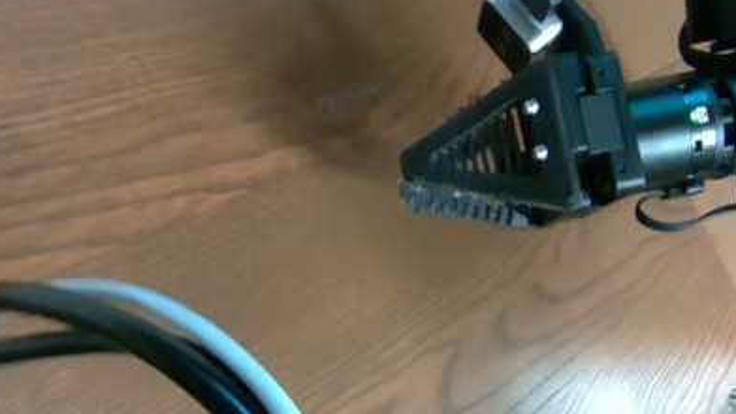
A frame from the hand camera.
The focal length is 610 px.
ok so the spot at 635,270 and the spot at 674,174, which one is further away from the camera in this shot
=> Checking the spot at 635,270 against the spot at 674,174, the farther from the camera turns out to be the spot at 635,270.
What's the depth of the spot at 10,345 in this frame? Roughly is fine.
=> The picture puts the spot at 10,345 at a depth of 30 centimeters.
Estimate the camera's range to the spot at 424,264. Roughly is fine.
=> The distance from the camera to the spot at 424,264 is 51 centimeters.
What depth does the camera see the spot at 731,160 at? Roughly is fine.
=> The distance between the lens and the spot at 731,160 is 30 centimeters.
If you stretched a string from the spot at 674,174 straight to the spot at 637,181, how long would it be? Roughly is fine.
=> The distance of the spot at 674,174 from the spot at 637,181 is about 4 centimeters.
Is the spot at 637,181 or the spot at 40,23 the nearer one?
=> Depth-wise, of the spot at 637,181 and the spot at 40,23, the nearer is the spot at 637,181.
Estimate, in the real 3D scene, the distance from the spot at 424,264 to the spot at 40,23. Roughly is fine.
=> The distance of the spot at 424,264 from the spot at 40,23 is about 32 centimeters.
